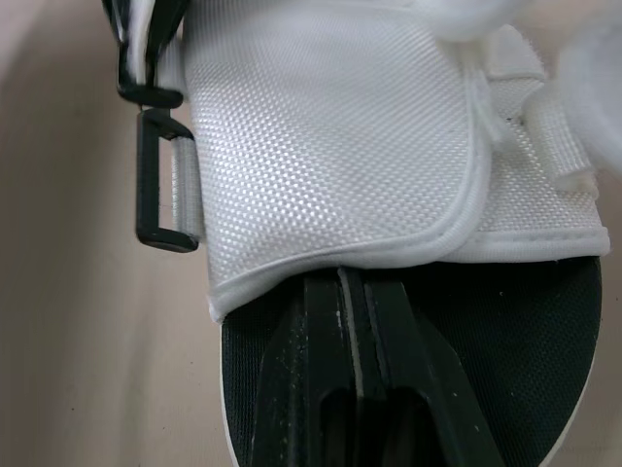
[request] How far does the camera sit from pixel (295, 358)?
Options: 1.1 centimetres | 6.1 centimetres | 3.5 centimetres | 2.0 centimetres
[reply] 6.1 centimetres
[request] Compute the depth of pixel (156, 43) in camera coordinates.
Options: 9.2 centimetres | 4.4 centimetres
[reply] 9.2 centimetres
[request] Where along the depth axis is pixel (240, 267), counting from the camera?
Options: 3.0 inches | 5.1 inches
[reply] 3.0 inches
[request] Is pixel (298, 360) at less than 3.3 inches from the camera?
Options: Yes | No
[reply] Yes
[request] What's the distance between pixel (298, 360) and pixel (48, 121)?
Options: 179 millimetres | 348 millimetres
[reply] 179 millimetres
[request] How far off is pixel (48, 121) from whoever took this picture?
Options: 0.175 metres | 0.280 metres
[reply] 0.175 metres
